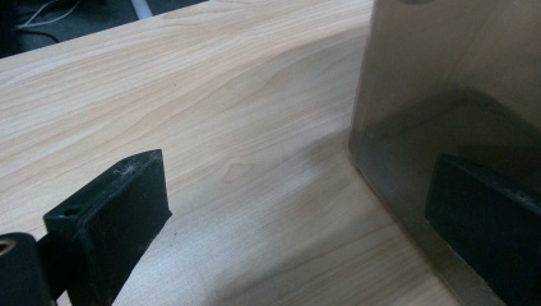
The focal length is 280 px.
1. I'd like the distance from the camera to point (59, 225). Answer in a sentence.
From where the picture was taken, point (59, 225) is about 5.5 cm away.
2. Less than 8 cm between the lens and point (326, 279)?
No.
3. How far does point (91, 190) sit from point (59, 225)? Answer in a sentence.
Point (59, 225) and point (91, 190) are 1.1 cm apart.
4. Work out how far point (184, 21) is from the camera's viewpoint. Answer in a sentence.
The estimated depth of point (184, 21) from the camera is 26.0 cm.
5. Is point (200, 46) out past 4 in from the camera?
Yes.
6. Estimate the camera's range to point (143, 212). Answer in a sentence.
The distance from the camera to point (143, 212) is 7.5 cm.
